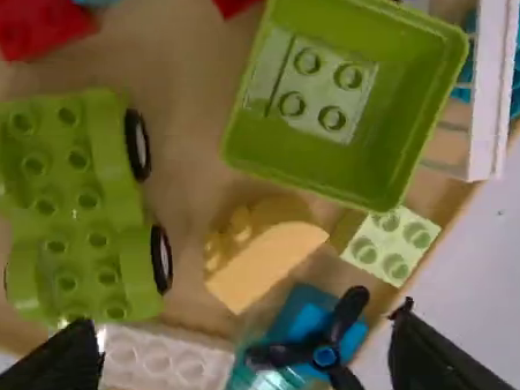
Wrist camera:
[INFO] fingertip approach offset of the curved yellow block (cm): 7.0
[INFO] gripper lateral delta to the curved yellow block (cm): 0.9 right
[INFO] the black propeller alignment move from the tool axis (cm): 3.1 right, 7.7 down
